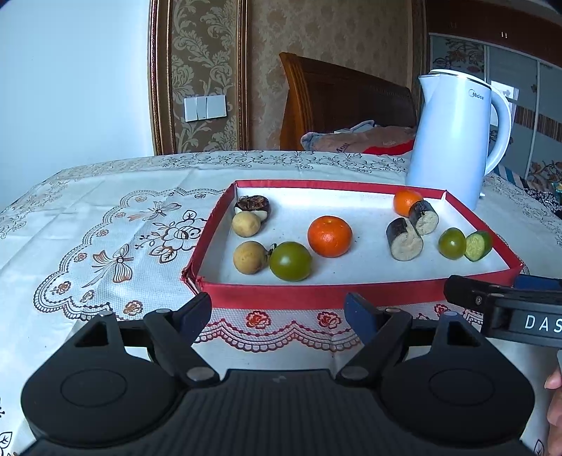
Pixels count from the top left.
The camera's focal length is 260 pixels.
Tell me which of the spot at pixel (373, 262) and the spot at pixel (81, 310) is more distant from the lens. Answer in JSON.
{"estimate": "spot at pixel (373, 262)"}
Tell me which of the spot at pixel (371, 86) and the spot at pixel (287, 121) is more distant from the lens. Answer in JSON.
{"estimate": "spot at pixel (371, 86)"}
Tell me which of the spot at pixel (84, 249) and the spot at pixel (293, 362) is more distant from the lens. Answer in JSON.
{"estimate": "spot at pixel (84, 249)"}
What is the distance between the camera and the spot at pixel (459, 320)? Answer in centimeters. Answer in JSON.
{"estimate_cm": 7.7}
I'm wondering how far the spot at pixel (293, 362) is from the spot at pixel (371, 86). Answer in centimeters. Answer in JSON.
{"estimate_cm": 189.9}
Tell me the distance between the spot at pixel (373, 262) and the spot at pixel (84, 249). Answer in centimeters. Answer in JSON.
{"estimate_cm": 33.0}
